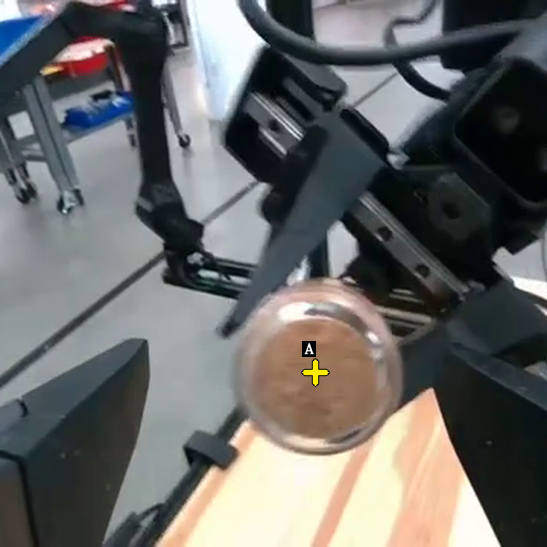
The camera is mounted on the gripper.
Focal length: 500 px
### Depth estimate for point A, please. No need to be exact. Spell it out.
Eleven centimetres

